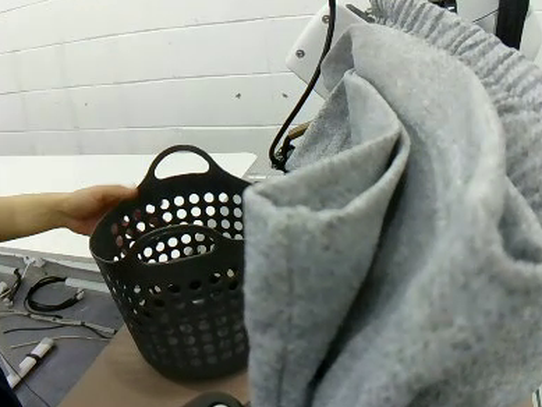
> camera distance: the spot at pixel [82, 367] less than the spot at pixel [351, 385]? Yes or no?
No.
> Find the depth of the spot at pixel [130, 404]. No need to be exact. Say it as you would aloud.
Five hundred eighty-eight millimetres.
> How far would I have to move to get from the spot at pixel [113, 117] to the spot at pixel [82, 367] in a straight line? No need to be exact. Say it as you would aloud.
One thousand forty-two millimetres.
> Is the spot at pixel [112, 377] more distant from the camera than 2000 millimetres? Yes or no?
No.
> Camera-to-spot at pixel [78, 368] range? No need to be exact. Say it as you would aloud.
One thousand eight hundred seventy-six millimetres.
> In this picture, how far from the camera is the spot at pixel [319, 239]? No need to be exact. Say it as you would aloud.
Seventy-two millimetres.
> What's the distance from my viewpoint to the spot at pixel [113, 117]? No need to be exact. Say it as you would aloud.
Two thousand seven millimetres.
